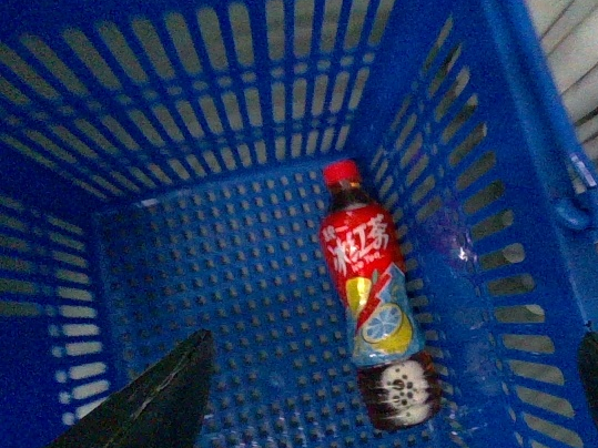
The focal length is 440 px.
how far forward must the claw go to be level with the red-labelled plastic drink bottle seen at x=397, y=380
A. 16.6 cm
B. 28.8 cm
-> A
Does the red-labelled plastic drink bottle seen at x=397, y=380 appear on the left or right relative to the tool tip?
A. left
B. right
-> B
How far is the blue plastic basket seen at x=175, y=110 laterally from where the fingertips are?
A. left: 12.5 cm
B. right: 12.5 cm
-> A
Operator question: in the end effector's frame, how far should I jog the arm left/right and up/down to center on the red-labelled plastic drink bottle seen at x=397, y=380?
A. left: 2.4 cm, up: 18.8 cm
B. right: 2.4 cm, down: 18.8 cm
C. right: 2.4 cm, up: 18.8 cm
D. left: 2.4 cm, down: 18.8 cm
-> B
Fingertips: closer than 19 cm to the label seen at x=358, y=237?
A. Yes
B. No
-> B
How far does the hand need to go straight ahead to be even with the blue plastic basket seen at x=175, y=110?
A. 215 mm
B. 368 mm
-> A
